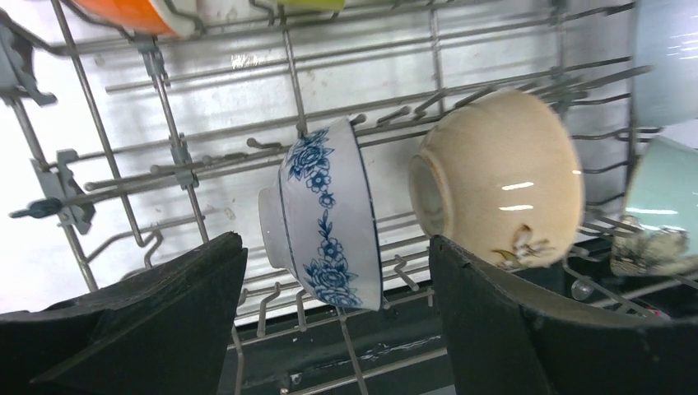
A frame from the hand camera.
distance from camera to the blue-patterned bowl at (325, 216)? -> I'd say 0.168 metres.
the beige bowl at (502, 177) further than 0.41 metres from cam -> No.
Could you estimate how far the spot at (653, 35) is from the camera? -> About 0.220 metres.
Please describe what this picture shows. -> The picture shows a white bowl with a blue floral pattern and a beige bowl resting on their sides in a metal wire rack, with other dishware partly visible at the edges and two dark gripper fingers in the foreground.
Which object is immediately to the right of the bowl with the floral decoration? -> A beige bowl
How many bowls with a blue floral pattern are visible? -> There is one bowl with a blue floral pattern.
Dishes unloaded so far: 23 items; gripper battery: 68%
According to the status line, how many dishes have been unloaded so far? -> 23 items
